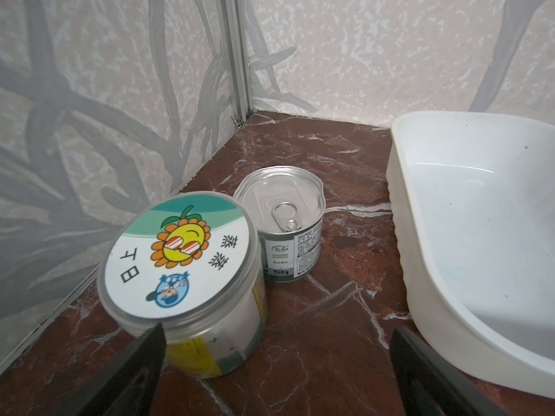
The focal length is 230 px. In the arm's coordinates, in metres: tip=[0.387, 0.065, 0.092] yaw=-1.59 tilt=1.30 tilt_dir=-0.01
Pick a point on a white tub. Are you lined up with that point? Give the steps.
White tub: pixel (486, 234)
Going straight down, the gripper lands at: (282, 391)
Error right in the picture ≈ 0.202 m
Error up in the picture ≈ 0.116 m
Picture right, in the arm's axes = (cos(yaw), sin(yaw)) = (cos(-1.59), sin(-1.59)) = (-0.019, -1.000)
Picture up, in the arm's axes = (-sin(yaw), cos(yaw)) = (1.000, -0.019)
Move = error right × picture right + error up × picture up = 0.202 × (-0.019, -1.000) + 0.116 × (1.000, -0.019) = (0.112, -0.204) m
Target = tip + move = (0.387, 0.065) + (0.112, -0.204) = (0.499, -0.139) m
Length of the move = √(0.112² + (-0.204)²) = 0.233 m
Lined up (within 0.02 m)? 0.233 ≥ 0.02, so no
